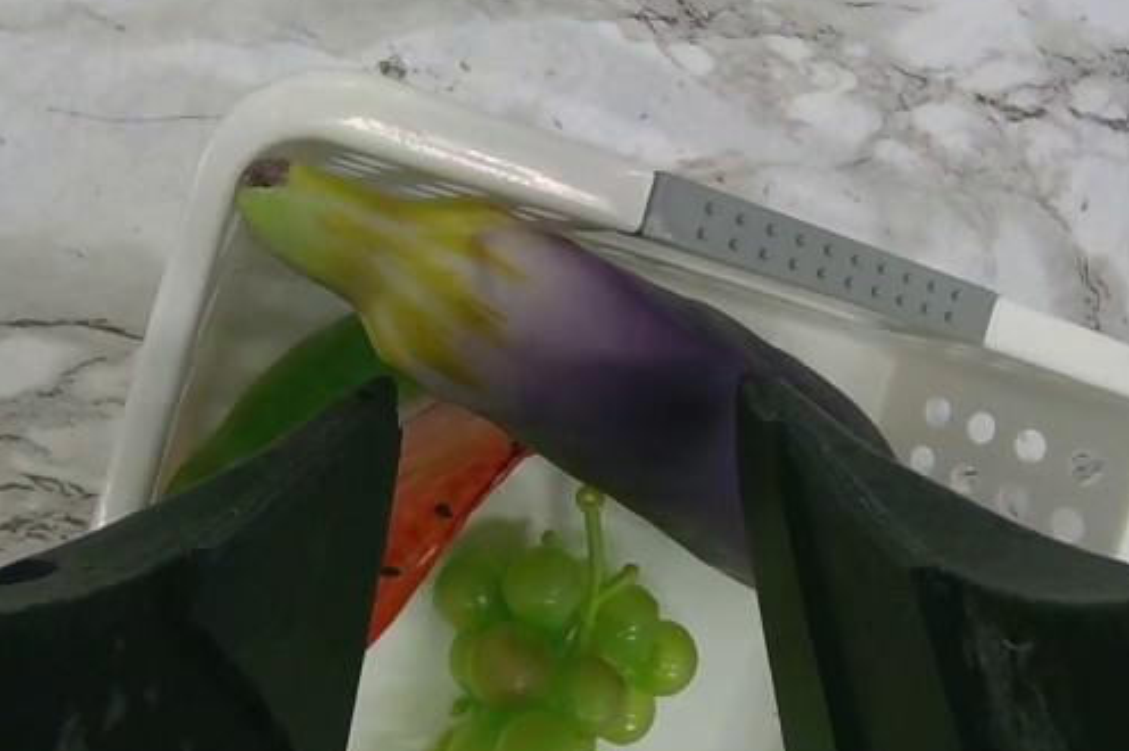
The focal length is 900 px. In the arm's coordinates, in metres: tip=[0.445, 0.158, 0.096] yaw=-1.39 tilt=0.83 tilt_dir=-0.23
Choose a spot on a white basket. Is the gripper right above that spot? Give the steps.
White basket: at (1016, 406)
Spot straight below the gripper: (570, 398)
Gap right in the image ≈ 0.134 m
Gap up in the image ≈ -0.024 m
Image right, in the arm's axes = (cos(yaw), sin(yaw)) = (cos(-1.39), sin(-1.39)) = (0.180, -0.984)
Image up, in the arm's axes = (-sin(yaw), cos(yaw)) = (0.984, 0.180)
Move = gap right · image right + gap up · image up = 0.134 · (0.180, -0.984) + (-0.024) · (0.984, 0.180) = (0.001, -0.136) m
Goal = tip + move = (0.445, 0.158) + (0.001, -0.136) = (0.446, 0.022) m
Length of the move = √(0.001² + (-0.136)²) = 0.136 m
Lined up (within 0.02 m)? 0.136 ≥ 0.02, so no
